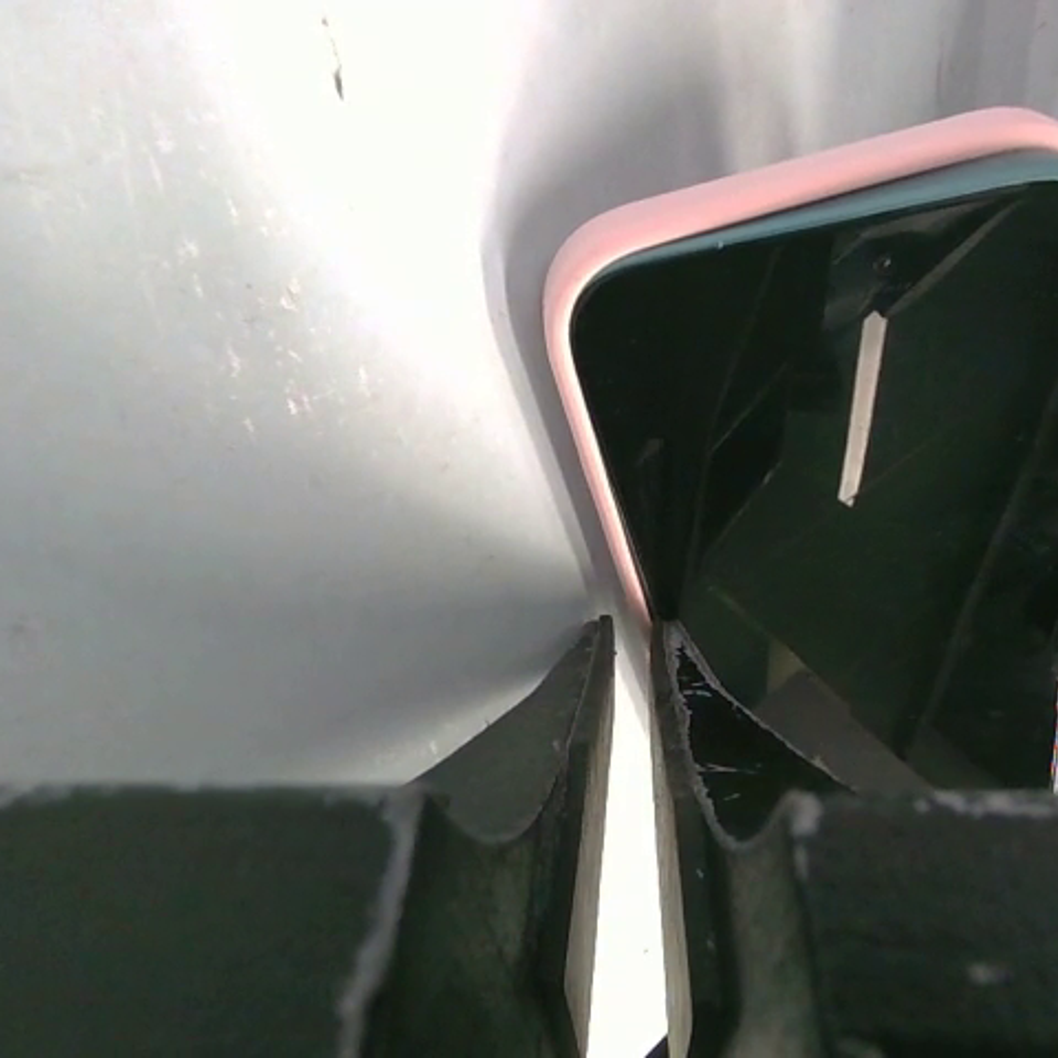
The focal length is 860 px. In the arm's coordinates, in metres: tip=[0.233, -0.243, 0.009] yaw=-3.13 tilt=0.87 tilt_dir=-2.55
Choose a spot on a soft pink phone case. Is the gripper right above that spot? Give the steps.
Soft pink phone case: pixel (981, 133)
Going straight down, the gripper lands at: (596, 623)
Error right in the picture ~ 0.030 m
Error up in the picture ~ 0.079 m
Picture right, in the arm's axes = (cos(yaw), sin(yaw)) = (cos(-3.13), sin(-3.13)) = (-1.000, -0.012)
Picture up, in the arm's axes = (-sin(yaw), cos(yaw)) = (0.012, -1.000)
Move = error right * picture right + error up * picture up = 0.030 * (-1.000, -0.012) + 0.079 * (0.012, -1.000) = (-0.029, -0.079) m
Goal = tip + move = (0.233, -0.243) + (-0.029, -0.079) = (0.204, -0.322) m
Length of the move = sqrt((-0.029)**2 + (-0.079)**2) = 0.084 m
Lined up (within 0.02 m)? 0.084 >= 0.02, so no
